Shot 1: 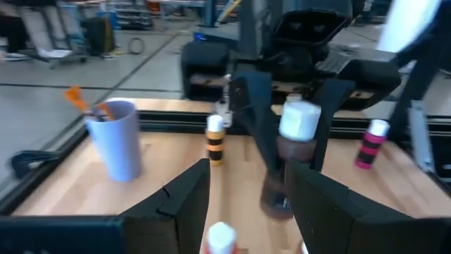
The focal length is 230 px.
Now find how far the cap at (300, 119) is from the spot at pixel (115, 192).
roughly 35.1 centimetres
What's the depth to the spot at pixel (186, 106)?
Estimated at 64.7 centimetres.
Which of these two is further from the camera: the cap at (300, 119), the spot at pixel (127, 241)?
the cap at (300, 119)
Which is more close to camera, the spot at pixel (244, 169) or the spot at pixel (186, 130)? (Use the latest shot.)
The spot at pixel (244, 169) is the nearer one.
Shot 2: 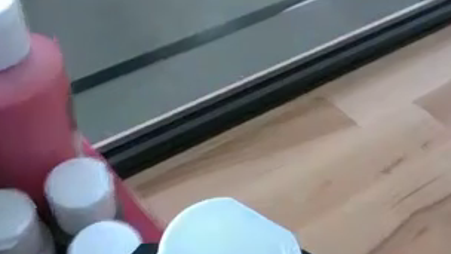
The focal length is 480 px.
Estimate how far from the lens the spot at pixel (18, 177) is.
Around 19.5 centimetres.
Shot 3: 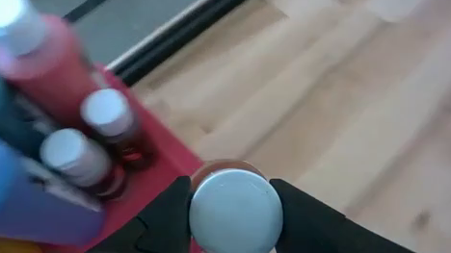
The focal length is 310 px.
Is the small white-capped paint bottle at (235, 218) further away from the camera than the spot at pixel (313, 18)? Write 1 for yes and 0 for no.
0
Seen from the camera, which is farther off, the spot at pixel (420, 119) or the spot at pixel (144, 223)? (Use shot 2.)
The spot at pixel (420, 119) is farther.
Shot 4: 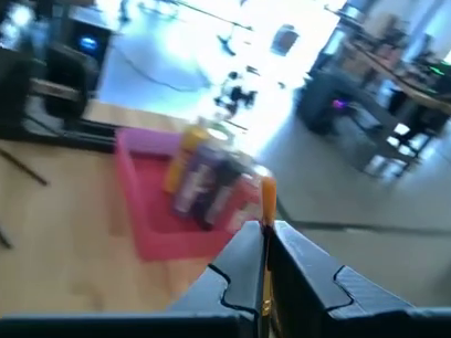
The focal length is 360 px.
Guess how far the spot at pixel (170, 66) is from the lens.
It's about 332.7 centimetres away.
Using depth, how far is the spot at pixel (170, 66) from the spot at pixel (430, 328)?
The distance is about 346.5 centimetres.
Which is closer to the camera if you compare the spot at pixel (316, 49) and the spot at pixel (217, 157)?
Closer: the spot at pixel (217, 157)
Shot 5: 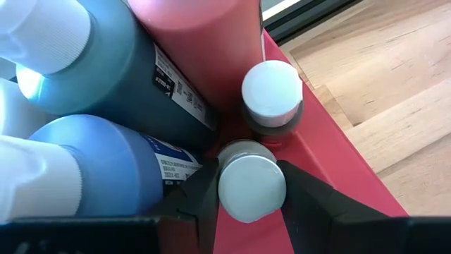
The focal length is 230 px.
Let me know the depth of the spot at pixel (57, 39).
Roughly 6.5 centimetres.
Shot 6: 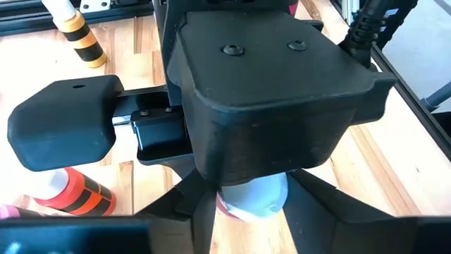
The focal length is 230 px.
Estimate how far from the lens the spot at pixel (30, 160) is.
9.1 centimetres.
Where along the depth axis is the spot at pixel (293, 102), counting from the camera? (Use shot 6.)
5.1 centimetres or so.
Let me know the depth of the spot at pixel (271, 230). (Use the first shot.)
Approximately 33.7 centimetres.
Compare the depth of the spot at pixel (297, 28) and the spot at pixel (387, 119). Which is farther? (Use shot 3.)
The spot at pixel (297, 28) is farther.
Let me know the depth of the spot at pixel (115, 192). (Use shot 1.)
Depth: 38.6 centimetres.
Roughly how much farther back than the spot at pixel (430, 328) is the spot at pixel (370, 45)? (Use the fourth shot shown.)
by 356.6 centimetres
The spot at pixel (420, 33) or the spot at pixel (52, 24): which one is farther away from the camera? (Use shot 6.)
It's the spot at pixel (420, 33).
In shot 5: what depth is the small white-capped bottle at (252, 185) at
Looks like 9.0 centimetres.
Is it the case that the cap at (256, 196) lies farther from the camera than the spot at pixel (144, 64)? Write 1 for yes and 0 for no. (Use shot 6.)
0
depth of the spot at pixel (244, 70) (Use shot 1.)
17.6 centimetres from the camera.
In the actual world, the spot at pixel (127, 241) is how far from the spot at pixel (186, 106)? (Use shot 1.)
Looks like 62.3 centimetres.
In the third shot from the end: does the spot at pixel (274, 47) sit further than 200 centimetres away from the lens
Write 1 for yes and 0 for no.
1
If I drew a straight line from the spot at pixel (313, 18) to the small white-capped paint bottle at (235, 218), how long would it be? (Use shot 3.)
About 32.0 centimetres, straight-line.
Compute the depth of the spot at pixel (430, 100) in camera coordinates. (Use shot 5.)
Its depth is about 17.8 centimetres.
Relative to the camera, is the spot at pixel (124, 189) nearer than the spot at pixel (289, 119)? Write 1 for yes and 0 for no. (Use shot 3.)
1
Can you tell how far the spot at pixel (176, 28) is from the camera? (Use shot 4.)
Looks like 435.5 centimetres.
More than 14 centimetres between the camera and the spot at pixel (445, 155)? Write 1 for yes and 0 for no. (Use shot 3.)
1
